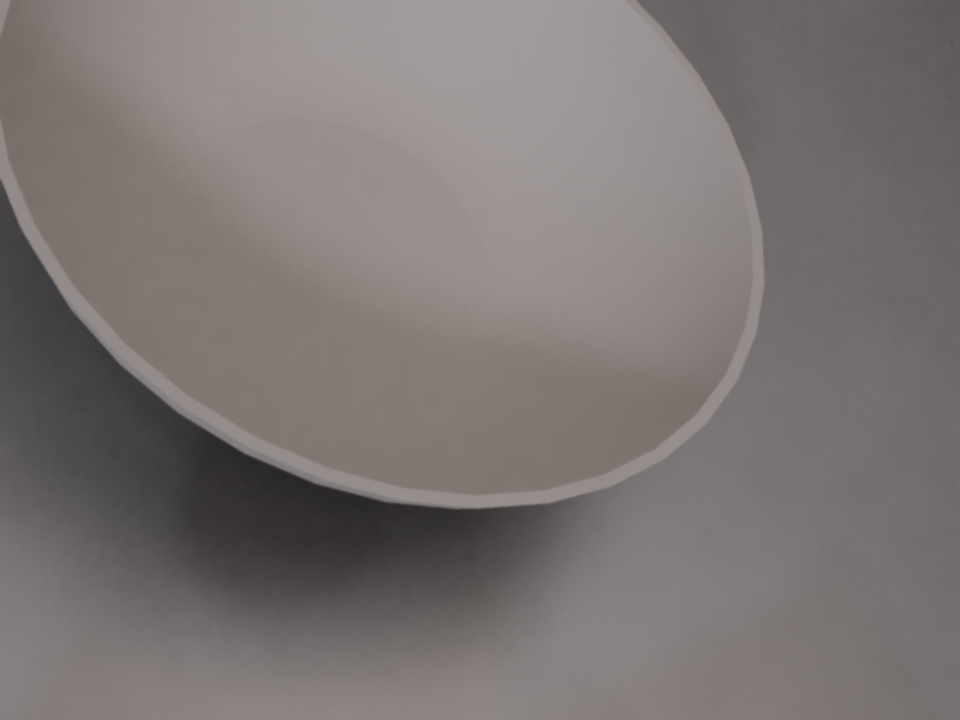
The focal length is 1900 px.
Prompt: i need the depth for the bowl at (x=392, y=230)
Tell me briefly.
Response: Roughly 47.7 cm from the viewpoint.

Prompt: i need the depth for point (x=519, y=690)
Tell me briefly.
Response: Roughly 42.4 cm from the viewpoint.

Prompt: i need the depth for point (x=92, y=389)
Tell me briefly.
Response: Roughly 42.2 cm from the viewpoint.

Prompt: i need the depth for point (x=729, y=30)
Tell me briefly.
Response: Roughly 57.8 cm from the viewpoint.

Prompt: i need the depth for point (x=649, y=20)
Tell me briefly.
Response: Roughly 49.1 cm from the viewpoint.

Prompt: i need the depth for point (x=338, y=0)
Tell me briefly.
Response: Roughly 49.3 cm from the viewpoint.

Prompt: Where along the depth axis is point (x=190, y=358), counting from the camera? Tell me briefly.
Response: Roughly 42.7 cm from the viewpoint.

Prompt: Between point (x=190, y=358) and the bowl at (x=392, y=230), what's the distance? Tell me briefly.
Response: 7.3 cm

